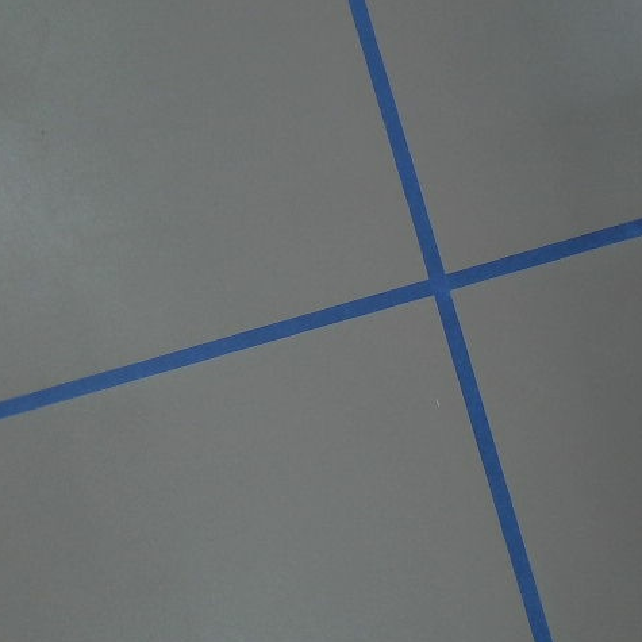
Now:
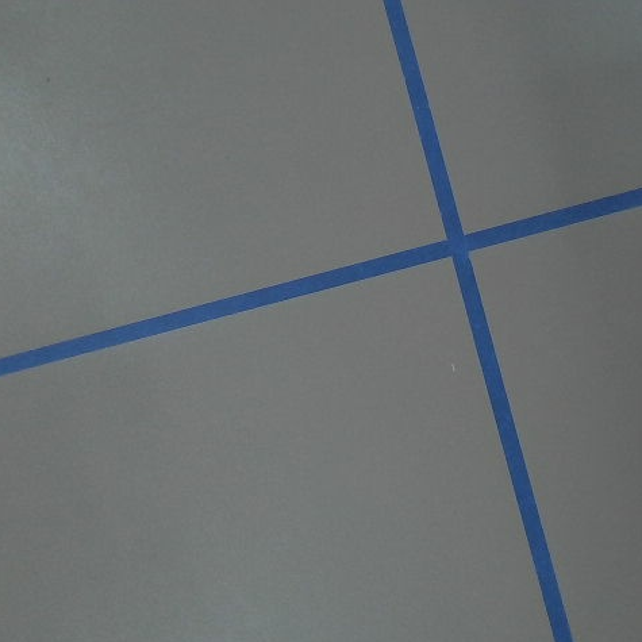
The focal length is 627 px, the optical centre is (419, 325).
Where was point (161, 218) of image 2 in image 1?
[152, 263]
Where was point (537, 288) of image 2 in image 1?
[517, 325]
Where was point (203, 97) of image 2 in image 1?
[191, 147]
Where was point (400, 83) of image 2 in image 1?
[380, 128]
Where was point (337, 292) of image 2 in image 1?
[322, 332]
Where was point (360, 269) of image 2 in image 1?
[344, 309]
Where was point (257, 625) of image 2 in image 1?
out of view
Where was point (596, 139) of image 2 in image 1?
[572, 179]
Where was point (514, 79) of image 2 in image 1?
[490, 122]
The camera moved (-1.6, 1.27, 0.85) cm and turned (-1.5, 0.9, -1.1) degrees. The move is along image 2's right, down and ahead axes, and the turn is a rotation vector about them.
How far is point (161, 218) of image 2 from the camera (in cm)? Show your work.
Match in image 1: (152, 263)
Lens distortion: small
Without the rotation = (152, 263) rotated by (1.5, -0.9, 1.1) degrees = (141, 241)
Shift in y = 241 - 218 = 23 px
Pixels from centre = 241 - 325 = -84 px
Depth = (focal length * move down - pixels from centre * move ahead) / shift = (627 * 1.27 - (-84) * 0.85) / 23 = (796.29 - (-71.4)) / 23 = 867.69 / 23 = 37.7 cm
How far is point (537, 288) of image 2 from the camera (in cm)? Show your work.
Match in image 1: (517, 325)
Lens distortion: small
Without the rotation = (517, 325) rotated by (1.5, -0.9, 1.1) degrees = (507, 310)
Shift in x = 507 - 537 = -30 px
Pixels from centre = 507 - 419 = 88 px
Depth = (focal length * move right - pixels from centre * move ahead) / shift = (627 * (-1.6) - 88 * 0.85) / (-30) = (-1003.2 - 74.8) / (-30) = -1078 / (-30) = 35.9 cm
